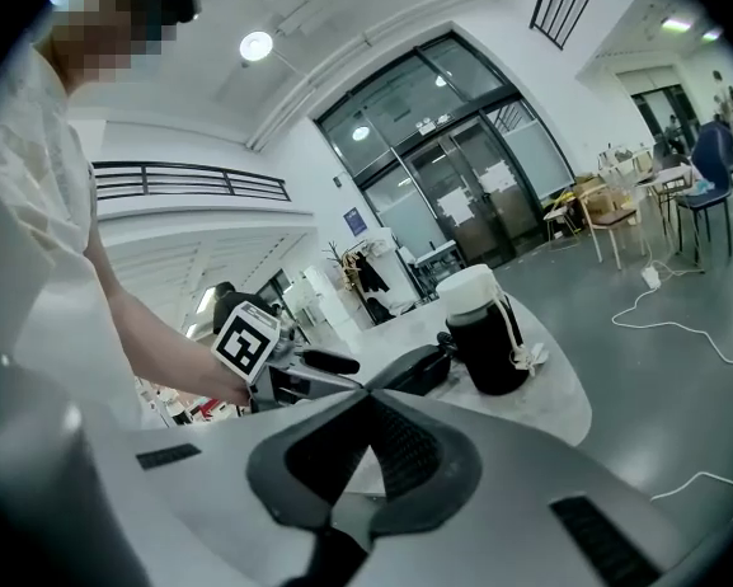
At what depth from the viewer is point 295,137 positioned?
117.43 inches

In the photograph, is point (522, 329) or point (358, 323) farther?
point (358, 323)

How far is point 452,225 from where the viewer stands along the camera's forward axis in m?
2.747

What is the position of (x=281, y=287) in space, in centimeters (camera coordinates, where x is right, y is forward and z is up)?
(-194.9, 420.8, 12.7)

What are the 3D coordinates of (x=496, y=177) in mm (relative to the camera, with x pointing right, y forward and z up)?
(1945, 2284, 1761)

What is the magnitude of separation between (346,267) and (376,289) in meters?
0.589

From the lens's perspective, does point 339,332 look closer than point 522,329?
No

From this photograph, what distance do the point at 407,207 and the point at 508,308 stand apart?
3154mm

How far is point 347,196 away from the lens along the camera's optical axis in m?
3.007

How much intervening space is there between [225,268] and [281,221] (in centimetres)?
146.2

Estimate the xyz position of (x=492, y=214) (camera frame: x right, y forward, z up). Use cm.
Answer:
(191.3, 247.4, 121.4)

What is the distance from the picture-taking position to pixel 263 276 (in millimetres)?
3976

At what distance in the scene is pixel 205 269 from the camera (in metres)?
2.660

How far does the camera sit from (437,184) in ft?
8.695

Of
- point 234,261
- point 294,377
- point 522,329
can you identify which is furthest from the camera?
point 234,261

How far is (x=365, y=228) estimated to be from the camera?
9.997 feet

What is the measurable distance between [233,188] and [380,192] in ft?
7.646

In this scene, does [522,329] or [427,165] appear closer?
[522,329]

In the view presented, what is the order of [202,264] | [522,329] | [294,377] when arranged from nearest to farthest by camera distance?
1. [294,377]
2. [522,329]
3. [202,264]

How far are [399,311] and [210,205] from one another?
290.9cm

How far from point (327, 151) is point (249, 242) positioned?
6.711 ft

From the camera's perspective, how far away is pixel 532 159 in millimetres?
1937

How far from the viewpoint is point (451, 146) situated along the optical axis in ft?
7.823
